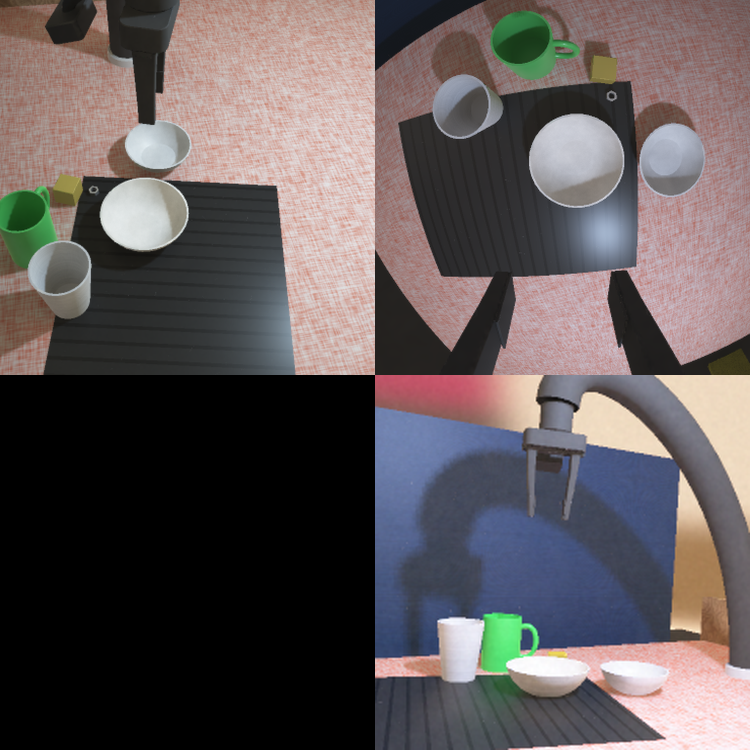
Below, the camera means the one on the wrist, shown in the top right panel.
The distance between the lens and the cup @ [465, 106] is thirty-six centimetres.
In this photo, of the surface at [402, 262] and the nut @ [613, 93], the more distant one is the surface at [402, 262].
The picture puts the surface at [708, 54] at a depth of thirty-four centimetres.
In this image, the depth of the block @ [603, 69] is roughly thirty-three centimetres.
